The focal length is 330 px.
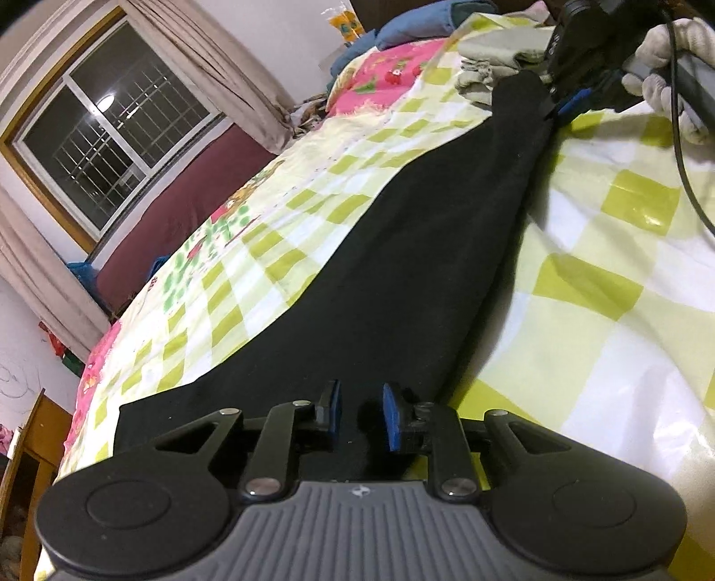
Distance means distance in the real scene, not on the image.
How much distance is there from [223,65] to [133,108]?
2.670ft

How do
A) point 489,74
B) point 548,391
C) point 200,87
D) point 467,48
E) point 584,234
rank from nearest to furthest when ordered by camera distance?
point 548,391 < point 584,234 < point 489,74 < point 467,48 < point 200,87

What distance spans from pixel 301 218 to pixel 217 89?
1.948 m

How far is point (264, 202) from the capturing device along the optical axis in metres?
0.743

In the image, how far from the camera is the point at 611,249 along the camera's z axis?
0.526 ft

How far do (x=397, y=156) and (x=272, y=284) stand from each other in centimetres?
25.6

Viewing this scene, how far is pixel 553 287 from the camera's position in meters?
0.154

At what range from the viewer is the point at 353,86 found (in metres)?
0.960

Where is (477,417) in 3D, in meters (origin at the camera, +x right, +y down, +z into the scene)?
(0.058, 0.052, 0.150)

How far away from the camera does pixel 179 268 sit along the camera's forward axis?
951mm

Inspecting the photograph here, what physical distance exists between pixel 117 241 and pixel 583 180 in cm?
256.8

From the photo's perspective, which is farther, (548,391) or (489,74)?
(489,74)

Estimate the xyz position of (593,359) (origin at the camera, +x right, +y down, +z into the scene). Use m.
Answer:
(0.106, 0.022, 0.123)

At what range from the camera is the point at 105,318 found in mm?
1843

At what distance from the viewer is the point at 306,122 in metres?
1.927

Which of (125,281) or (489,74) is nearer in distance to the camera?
(489,74)

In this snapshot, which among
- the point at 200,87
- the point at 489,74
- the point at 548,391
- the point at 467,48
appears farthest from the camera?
the point at 200,87

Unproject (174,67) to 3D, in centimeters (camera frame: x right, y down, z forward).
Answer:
(-128.4, -169.7, 160.7)

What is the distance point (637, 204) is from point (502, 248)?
0.115 meters

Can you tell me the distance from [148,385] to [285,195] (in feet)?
1.542

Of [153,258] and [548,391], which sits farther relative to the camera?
[153,258]

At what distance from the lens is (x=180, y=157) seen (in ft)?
6.203

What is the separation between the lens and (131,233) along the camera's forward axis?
72.63 inches
